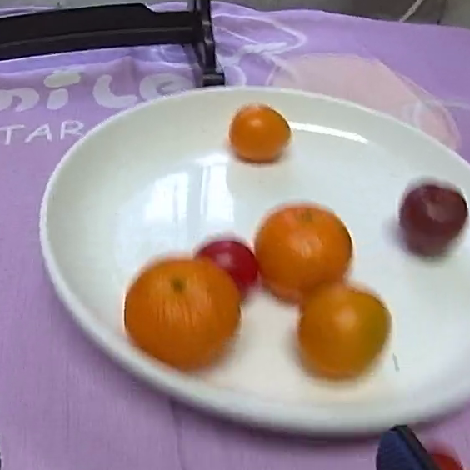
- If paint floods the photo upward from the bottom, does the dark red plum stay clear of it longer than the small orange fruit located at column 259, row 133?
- No
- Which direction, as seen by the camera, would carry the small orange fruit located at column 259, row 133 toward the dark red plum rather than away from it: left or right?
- Right
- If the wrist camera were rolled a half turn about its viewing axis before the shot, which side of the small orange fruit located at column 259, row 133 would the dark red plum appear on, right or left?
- Left
